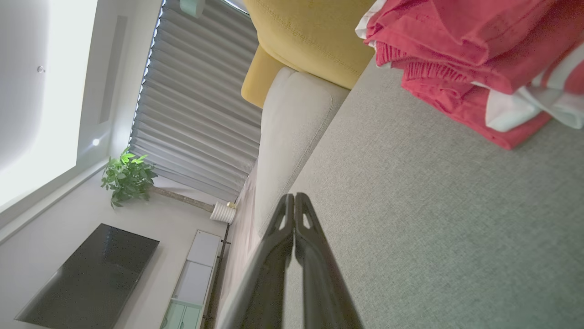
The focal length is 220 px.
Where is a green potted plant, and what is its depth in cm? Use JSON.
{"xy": [128, 178], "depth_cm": 322.8}
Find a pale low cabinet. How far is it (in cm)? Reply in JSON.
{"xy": [191, 274], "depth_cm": 251.1}
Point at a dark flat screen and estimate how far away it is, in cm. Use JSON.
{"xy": [91, 274], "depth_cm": 226.6}
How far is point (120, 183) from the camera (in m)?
3.194
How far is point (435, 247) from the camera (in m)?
0.158
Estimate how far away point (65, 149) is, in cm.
291.7
